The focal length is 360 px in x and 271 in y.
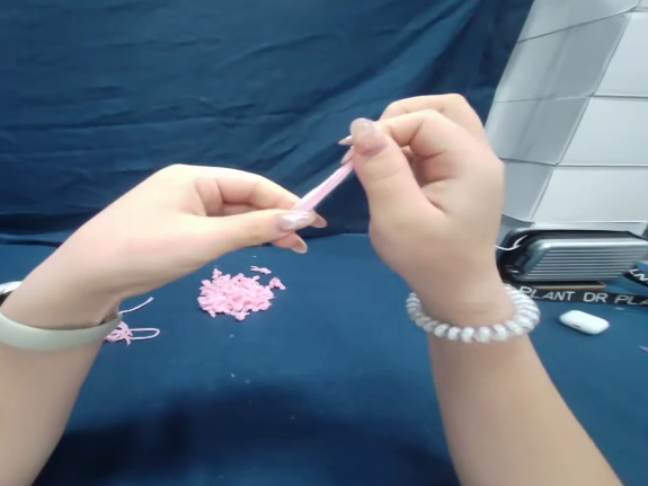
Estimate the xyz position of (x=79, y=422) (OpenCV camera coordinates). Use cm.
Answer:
(-20.3, 20.1, 26.6)

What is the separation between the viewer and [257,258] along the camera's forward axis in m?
0.66

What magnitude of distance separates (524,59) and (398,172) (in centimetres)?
70.1

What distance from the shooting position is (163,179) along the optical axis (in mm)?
150

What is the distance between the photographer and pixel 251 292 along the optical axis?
0.51 metres

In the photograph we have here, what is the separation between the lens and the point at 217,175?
159 mm

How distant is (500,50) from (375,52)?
0.727 ft

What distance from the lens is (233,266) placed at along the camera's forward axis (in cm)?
60.9

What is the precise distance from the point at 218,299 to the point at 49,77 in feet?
1.75

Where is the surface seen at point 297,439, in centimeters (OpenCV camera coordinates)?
(-2.3, 21.0, 29.2)

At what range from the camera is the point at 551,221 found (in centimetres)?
71.3

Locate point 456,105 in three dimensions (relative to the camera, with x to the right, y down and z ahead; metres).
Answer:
(0.057, -0.081, 0.171)

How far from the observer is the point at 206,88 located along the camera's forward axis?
567 mm

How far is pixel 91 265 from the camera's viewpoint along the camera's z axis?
13.0 cm

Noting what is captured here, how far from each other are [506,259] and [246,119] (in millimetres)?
544

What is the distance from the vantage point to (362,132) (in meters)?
0.15
